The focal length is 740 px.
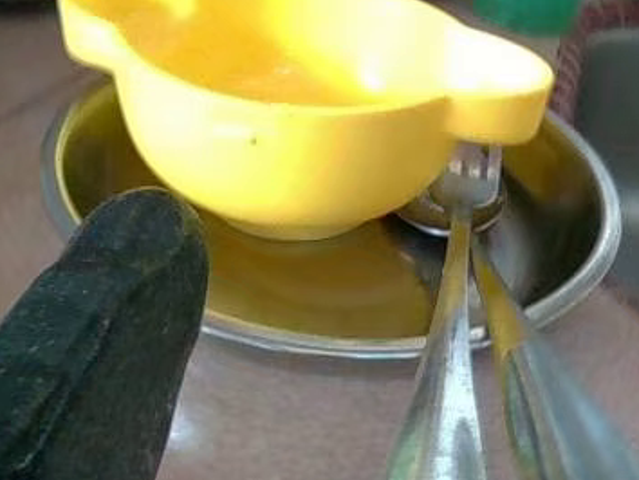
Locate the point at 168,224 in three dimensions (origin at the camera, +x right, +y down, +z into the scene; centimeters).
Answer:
(-1.8, -0.2, 9.1)

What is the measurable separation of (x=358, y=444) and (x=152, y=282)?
10.0 centimetres

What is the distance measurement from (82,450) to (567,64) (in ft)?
1.154

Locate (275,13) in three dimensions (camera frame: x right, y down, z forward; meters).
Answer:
(-0.015, -0.078, 0.246)

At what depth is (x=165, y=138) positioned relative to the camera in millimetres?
181

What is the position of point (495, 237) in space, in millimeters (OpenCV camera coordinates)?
(53, -1, 215)

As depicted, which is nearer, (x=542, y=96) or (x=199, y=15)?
(x=542, y=96)

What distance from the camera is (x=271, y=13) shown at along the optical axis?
0.246 m

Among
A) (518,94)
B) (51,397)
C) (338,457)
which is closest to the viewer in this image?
(51,397)

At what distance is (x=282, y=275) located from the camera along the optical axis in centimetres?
19.6

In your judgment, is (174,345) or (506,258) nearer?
(174,345)

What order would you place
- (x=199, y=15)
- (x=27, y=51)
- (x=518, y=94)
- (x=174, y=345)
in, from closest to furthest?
(x=174, y=345), (x=518, y=94), (x=199, y=15), (x=27, y=51)

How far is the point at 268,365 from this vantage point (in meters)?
0.183

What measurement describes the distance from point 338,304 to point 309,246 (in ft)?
0.080

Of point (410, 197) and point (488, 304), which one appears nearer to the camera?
point (488, 304)

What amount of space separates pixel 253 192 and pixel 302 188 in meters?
0.012

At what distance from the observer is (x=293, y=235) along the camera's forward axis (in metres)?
0.205

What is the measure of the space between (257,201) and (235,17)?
8.9 centimetres

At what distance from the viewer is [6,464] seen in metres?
0.058

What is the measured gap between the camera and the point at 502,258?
0.680 ft

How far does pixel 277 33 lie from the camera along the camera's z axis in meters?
0.246

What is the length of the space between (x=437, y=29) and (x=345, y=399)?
0.125 metres

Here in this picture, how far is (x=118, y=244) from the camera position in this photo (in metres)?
0.085
